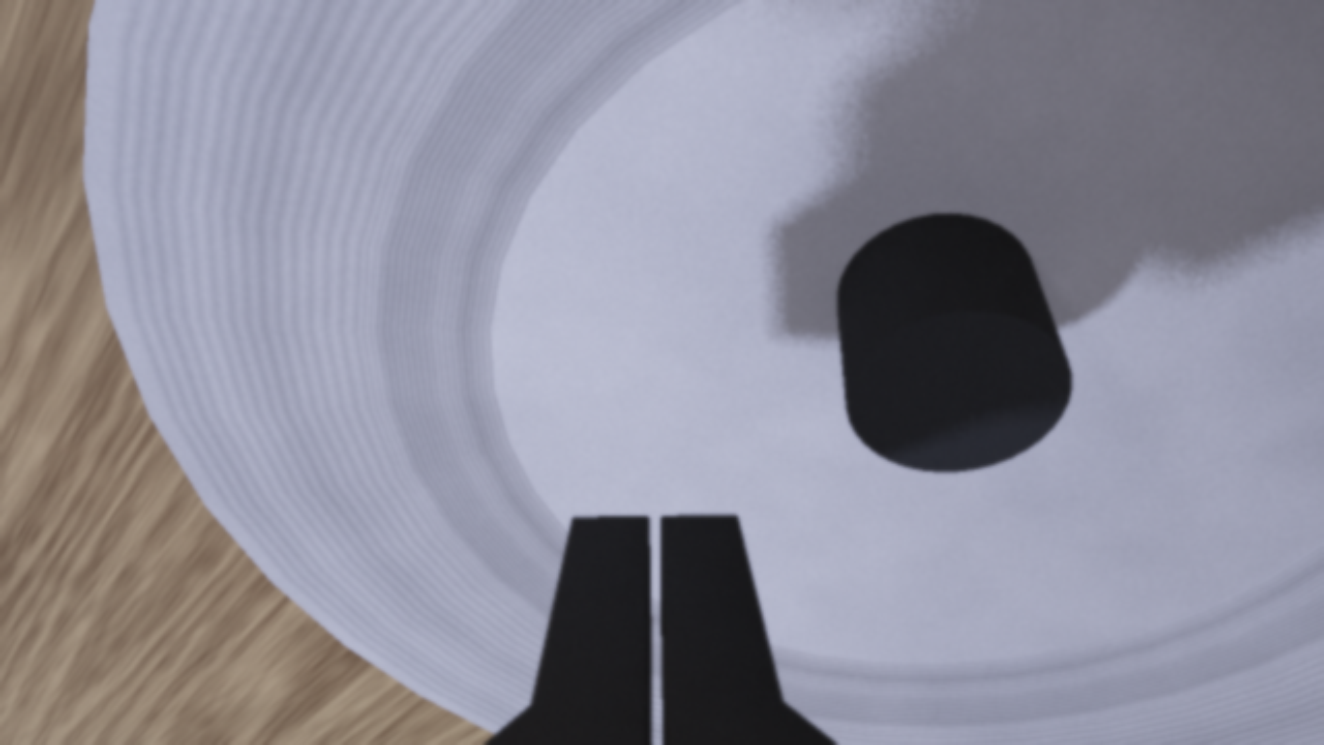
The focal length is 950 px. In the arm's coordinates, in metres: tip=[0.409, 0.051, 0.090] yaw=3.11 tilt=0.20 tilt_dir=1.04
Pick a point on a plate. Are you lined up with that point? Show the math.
Plate: pixel (658, 334)
Where the gripper would land: (680, 354)
Error right in the image: about -0.003 m
Error up in the image: about 0.004 m
Image right, in the arm's axes = (cos(yaw), sin(yaw)) = (cos(3.11), sin(3.11)) = (-1.000, 0.032)
Image up, in the arm's axes = (-sin(yaw), cos(yaw)) = (-0.032, -1.000)
Move = error right * image right + error up * image up = -0.003 * (-1.000, 0.032) + 0.004 * (-0.032, -1.000) = (0.003, -0.004) m
Target = tip + move = (0.409, 0.051) + (0.003, -0.004) = (0.412, 0.047) m
Distance to move = sqrt(0.003^2 + (-0.004)^2) = 0.005 m
Lined up (within 0.02 m)? 0.005 < 0.02, so yes
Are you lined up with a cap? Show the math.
Cap: pixel (948, 346)
Where the gripper would land: (680, 354)
Error right in the image: about 0.033 m
Error up in the image: about 0.021 m
Image right, in the arm's axes = (cos(yaw), sin(yaw)) = (cos(3.11), sin(3.11)) = (-1.000, 0.032)
Image up, in the arm's axes = (-sin(yaw), cos(yaw)) = (-0.032, -1.000)
Move = error right * image right + error up * image up = 0.033 * (-1.000, 0.032) + 0.021 * (-0.032, -1.000) = (-0.034, -0.020) m
Target = tip + move = (0.409, 0.051) + (-0.034, -0.020) = (0.375, 0.031) m
Distance to move = sqrt((-0.034)^2 + (-0.020)^2) = 0.039 m
Lined up (within 0.02 m)? 0.039 >= 0.02, so no
